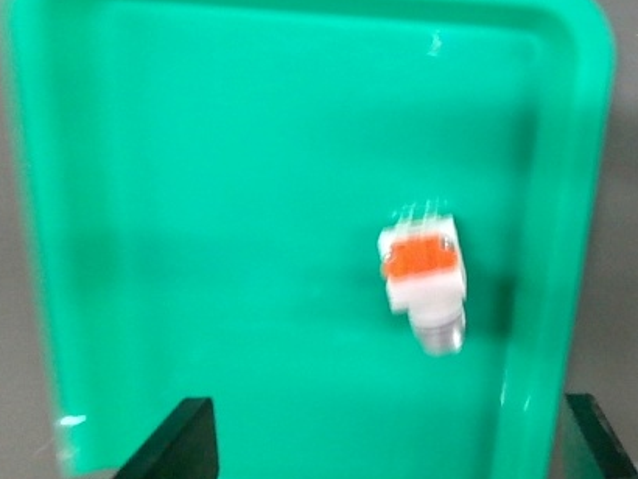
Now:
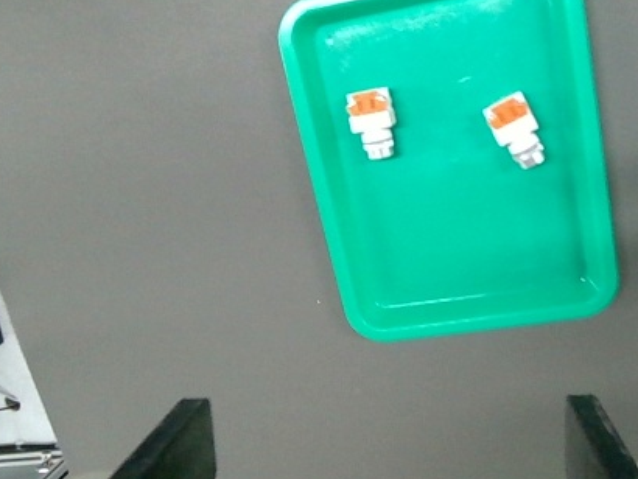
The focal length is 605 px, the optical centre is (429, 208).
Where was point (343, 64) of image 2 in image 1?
[145, 82]
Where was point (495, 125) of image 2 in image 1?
[395, 273]
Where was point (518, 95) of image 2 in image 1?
[447, 227]
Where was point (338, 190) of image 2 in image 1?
[92, 301]
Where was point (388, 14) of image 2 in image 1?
[245, 14]
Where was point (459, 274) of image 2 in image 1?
[285, 464]
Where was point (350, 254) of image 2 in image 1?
[98, 408]
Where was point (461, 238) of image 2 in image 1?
[298, 414]
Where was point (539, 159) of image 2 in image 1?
[455, 344]
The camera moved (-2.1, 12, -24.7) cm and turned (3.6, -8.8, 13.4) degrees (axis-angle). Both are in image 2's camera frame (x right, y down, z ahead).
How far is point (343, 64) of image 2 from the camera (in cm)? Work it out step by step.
Match in image 1: (145, 82)
Lens distortion: small
Without the rotation = (145, 82) rotated by (-3.6, 8.8, -13.4) degrees = (237, 181)
Parallax in y = 181 − 64 = 117 px
Pixels from centre = 181 − 208 = -27 px
Depth = (focal length × move down − pixels from centre × move ahead) ÷ parallax = (605 × 12 − (-27) × (-24.7)) ÷ 117 = (7260 − 666.9) ÷ 117 = 6593.1 ÷ 117 = 56.4 cm
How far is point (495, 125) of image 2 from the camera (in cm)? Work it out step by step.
Match in image 1: (395, 273)
Lens distortion: small
Without the rotation = (395, 273) rotated by (-3.6, 8.8, -13.4) degrees = (508, 307)
Parallax in y = 307 − 125 = 182 px
Pixels from centre = 307 − 208 = 99 px
Depth = (focal length × move down − pixels from centre × move ahead) ÷ parallax = (605 × 12 − 99 × (-24.7)) ÷ 182 = (7260 − (-2445.3)) ÷ 182 = 9705.3 ÷ 182 = 53.3 cm
